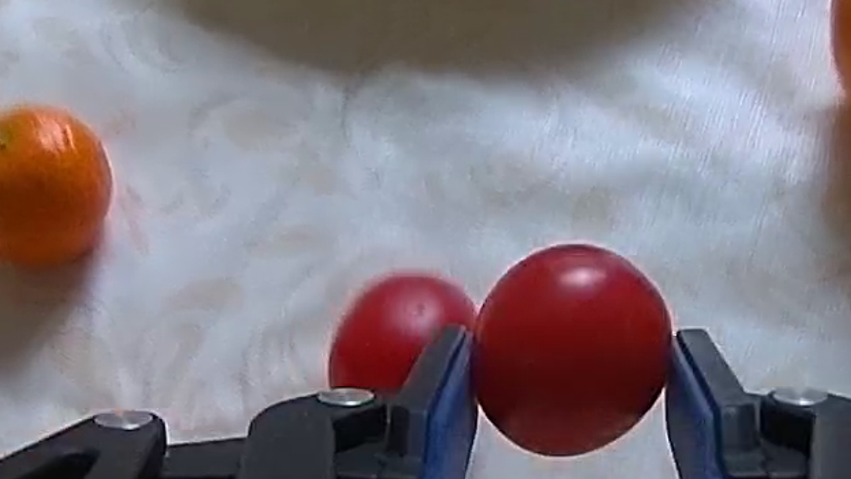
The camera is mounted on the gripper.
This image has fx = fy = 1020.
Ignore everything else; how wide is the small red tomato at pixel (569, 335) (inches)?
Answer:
1.0 in.
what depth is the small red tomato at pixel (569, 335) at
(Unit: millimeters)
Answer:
128 mm.
